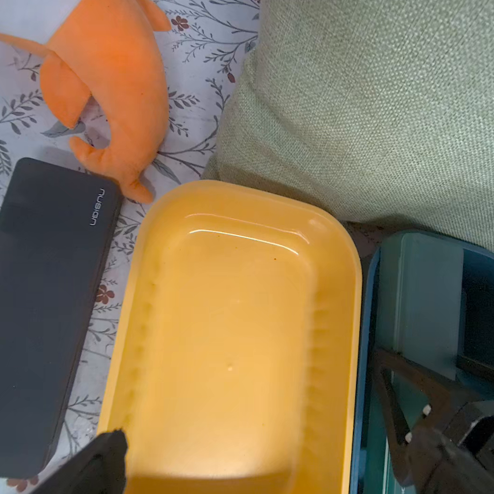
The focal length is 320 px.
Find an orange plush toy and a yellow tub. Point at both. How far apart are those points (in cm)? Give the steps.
Orange plush toy: at (111, 79), depth ≈ 22.1 cm
Yellow tub: at (346, 333), depth ≈ 23.6 cm
Difference across the image ≈ 23.9 cm
Depth difference = 23.6 - 22.1 = 1.5 cm
Straight-line distance = √(difference across the image² + depth difference²) = √(23.9² + 1.5²) = 23.9 cm
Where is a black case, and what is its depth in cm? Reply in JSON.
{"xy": [18, 322], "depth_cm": 21.6}
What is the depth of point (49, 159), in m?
0.25
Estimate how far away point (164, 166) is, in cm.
27.6
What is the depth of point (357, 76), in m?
0.17
